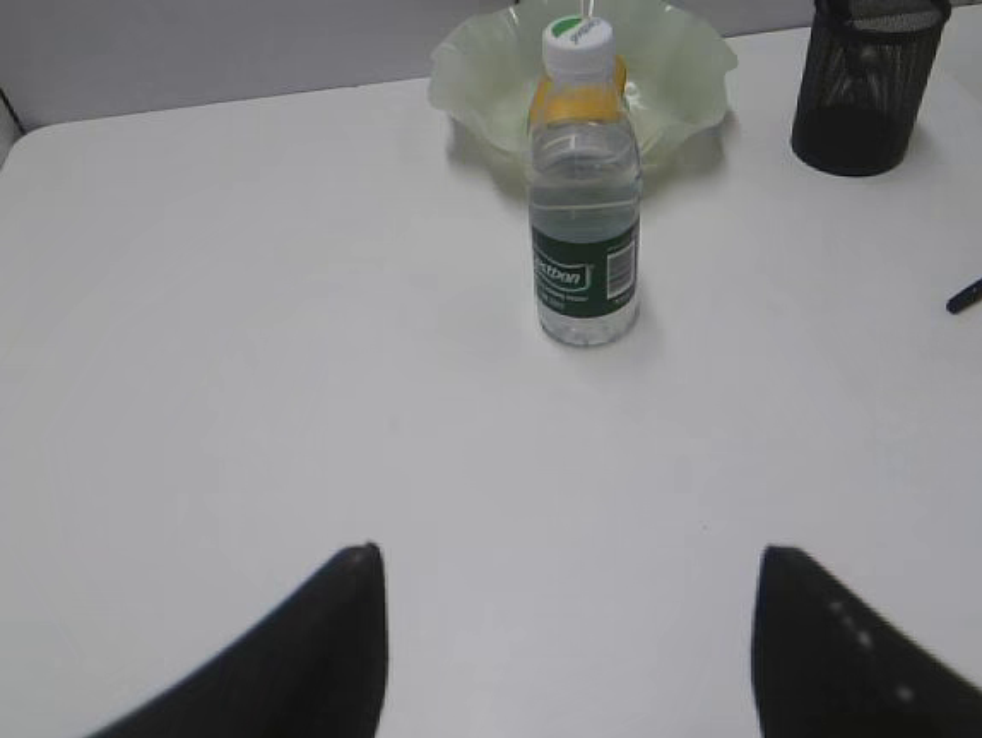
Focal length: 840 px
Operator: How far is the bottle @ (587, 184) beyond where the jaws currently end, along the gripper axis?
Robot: 307mm.
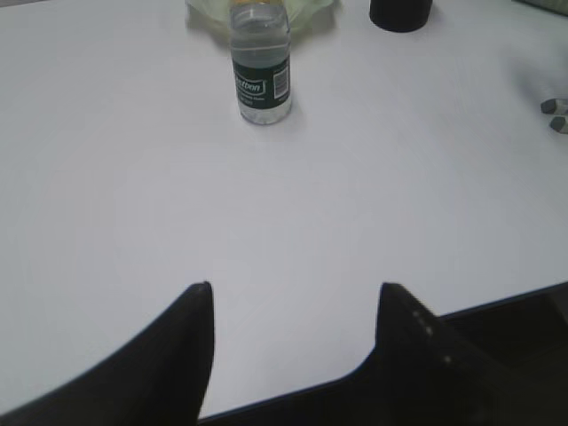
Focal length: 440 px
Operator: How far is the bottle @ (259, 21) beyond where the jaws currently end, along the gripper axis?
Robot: 315mm.
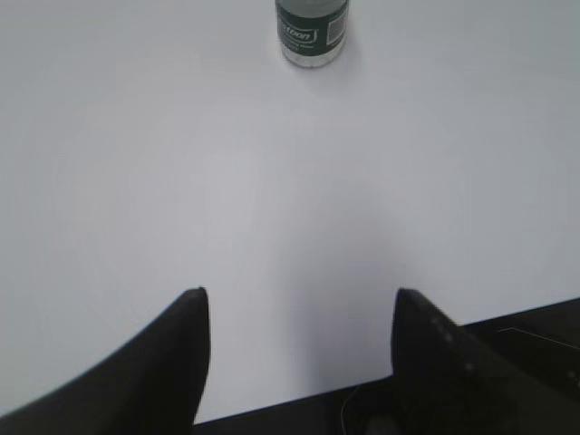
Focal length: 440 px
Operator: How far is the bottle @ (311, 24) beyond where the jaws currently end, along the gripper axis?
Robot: 253mm.
